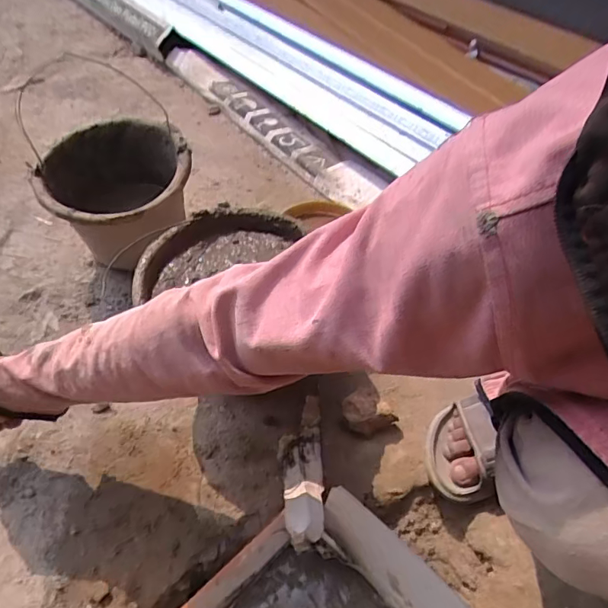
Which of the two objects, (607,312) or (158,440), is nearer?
(607,312)

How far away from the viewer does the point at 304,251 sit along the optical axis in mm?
318

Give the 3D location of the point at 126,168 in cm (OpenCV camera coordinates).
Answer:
(-30.7, -23.5, 82.6)

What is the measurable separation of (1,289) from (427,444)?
665 mm

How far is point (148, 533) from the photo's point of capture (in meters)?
0.530

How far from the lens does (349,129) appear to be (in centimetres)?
90.9

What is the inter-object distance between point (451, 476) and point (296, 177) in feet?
2.034

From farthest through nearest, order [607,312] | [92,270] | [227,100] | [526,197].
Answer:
[227,100] > [92,270] > [526,197] > [607,312]

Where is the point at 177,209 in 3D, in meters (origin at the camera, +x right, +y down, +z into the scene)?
(-0.177, -0.133, 0.673)

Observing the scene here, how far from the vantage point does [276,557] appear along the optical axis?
0.544 meters

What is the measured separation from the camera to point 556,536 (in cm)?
24.4

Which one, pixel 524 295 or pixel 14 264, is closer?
pixel 524 295

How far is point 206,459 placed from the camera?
1.903ft

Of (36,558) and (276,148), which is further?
(276,148)

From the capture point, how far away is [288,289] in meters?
0.316

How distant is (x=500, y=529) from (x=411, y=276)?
1.435ft

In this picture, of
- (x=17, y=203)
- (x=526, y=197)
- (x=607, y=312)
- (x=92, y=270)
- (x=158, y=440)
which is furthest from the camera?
(x=17, y=203)

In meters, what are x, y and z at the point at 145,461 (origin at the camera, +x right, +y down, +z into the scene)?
(-0.193, 0.191, 0.580)

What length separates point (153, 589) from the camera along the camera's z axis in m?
0.496

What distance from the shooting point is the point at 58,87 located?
1155 millimetres

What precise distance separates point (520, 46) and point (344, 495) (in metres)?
1.359

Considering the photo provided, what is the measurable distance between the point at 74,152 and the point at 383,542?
70.1 centimetres

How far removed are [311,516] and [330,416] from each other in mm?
140
